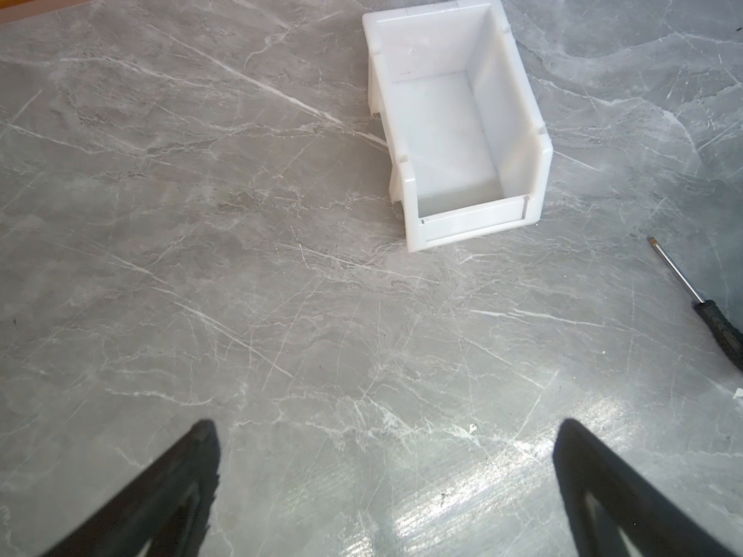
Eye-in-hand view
Find the true width of the white bin.
a. 3cm
b. 12cm
c. 24cm
d. 6cm
b
Work out how far the screwdriver is from the camera's viewpoint.
a. 143cm
b. 15cm
c. 68cm
d. 32cm
d
Give me the direct distance from the white bin near (496, 72) to the screwdriver near (722, 332).
a. 30cm
b. 53cm
c. 10cm
d. 17cm
a
